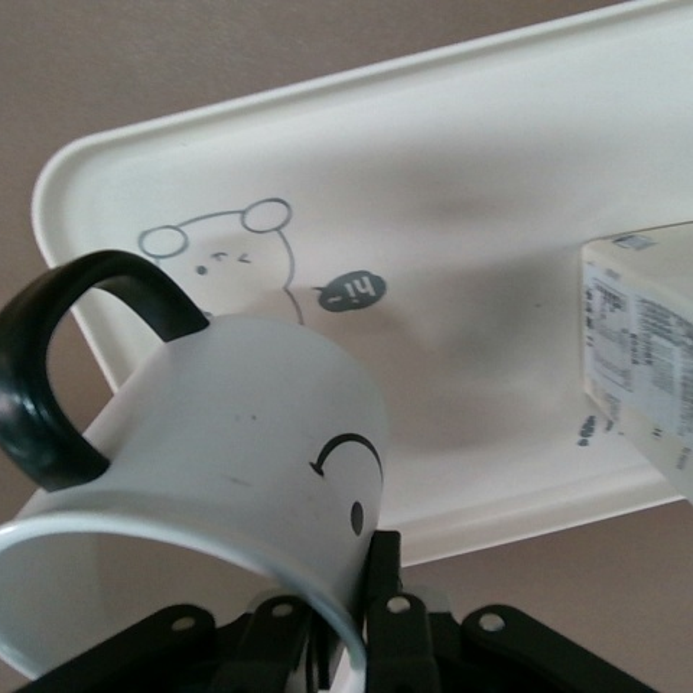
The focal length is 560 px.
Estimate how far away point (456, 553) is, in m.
0.280
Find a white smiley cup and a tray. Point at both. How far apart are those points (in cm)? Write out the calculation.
White smiley cup: at (224, 482), depth ≈ 11.5 cm
Tray: at (403, 208), depth ≈ 21.7 cm
Gap in the image plane ≈ 9.1 cm
Depth gap = 21.7 - 11.5 = 10.2 cm
Total distance = √(gap in the image plane² + depth gap²) = √(9.1² + 10.2²) = 13.7 cm
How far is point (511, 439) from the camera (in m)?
0.265
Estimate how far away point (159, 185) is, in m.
0.205
